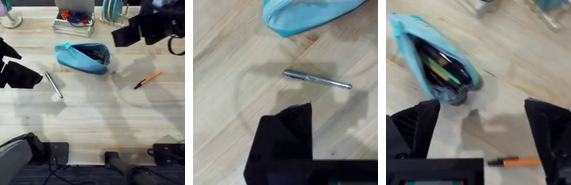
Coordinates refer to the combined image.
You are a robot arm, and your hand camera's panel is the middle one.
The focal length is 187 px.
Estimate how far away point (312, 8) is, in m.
0.320
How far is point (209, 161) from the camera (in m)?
0.381
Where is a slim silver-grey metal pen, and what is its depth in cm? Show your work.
Position in the image: (318, 79)
Endpoints: (283, 72), (352, 86)
Apparent size = sqrt((352 - 283)^2 + (86 - 72)^2) = 70 px
Actual size: about 14.2 cm
Depth = focal length * actual size / apparent size = 187 * 14.2 / 70 = 37.9 cm
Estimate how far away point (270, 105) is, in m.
0.384
